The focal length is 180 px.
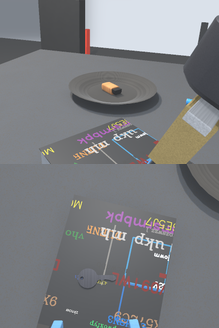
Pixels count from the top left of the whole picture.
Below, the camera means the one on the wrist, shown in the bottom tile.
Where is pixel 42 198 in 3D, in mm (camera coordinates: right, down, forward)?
(-103, -73, 270)

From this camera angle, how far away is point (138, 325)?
156 millimetres

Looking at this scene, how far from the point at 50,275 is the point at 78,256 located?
0.195 feet

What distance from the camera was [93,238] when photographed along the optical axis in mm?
230

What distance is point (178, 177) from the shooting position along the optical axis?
285mm

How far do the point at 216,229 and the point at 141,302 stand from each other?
0.166 meters

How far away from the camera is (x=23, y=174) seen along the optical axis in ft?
0.903

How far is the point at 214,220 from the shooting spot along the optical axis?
27.5 cm

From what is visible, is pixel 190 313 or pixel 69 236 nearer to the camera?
pixel 69 236

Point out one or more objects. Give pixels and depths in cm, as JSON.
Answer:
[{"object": "key", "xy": [92, 278], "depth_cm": 21.8}, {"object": "book", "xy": [109, 252], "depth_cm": 22.8}]

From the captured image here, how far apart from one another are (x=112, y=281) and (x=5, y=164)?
0.247 metres

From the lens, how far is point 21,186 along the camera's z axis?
0.272m

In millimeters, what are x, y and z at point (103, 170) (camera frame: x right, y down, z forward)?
(-10, -121, 282)

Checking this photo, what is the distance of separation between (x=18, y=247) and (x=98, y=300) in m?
0.140

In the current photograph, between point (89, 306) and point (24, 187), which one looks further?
point (24, 187)

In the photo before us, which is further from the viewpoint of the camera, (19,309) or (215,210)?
(215,210)

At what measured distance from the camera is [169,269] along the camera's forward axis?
0.259 m

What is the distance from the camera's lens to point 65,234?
0.230 meters
